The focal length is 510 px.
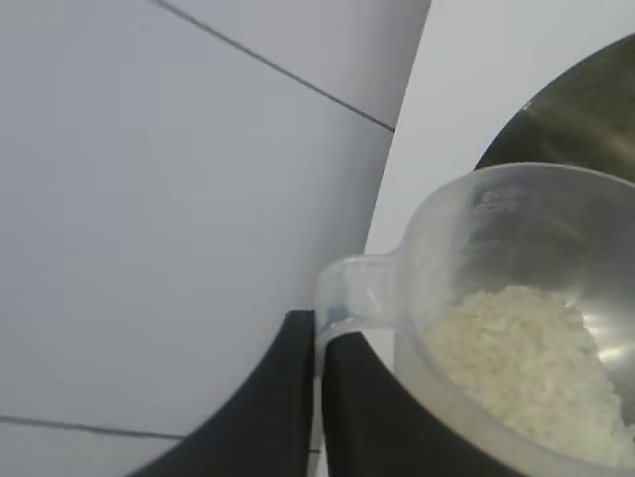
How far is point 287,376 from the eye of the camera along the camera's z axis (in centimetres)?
8.7

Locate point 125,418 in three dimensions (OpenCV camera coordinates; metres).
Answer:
(-0.175, 0.175, 0.456)

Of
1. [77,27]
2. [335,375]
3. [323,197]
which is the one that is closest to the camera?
[335,375]

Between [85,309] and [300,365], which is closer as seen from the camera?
[300,365]

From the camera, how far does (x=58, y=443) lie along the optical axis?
42.2 cm

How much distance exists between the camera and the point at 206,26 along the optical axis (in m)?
0.465

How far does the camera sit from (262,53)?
1.678ft

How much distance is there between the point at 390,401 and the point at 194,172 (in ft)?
1.436

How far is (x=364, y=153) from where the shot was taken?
61.4 cm

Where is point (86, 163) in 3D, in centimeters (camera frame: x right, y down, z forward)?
(-19.6, -5.0, 42.6)

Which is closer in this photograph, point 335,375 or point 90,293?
point 335,375

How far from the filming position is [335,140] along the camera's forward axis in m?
0.589

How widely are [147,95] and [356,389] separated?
0.421 metres

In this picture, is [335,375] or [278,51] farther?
[278,51]

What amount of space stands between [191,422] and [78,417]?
0.352ft

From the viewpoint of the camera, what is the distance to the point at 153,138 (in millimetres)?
458

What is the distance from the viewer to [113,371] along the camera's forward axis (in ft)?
1.473

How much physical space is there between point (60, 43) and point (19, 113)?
6.3cm

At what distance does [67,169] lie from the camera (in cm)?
41.8

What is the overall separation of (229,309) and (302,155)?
184 mm

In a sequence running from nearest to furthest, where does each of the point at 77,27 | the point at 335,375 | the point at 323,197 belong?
the point at 335,375, the point at 77,27, the point at 323,197

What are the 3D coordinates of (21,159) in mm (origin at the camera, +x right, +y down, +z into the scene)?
(-233, -50, 397)

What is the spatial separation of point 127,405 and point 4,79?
28.8 centimetres
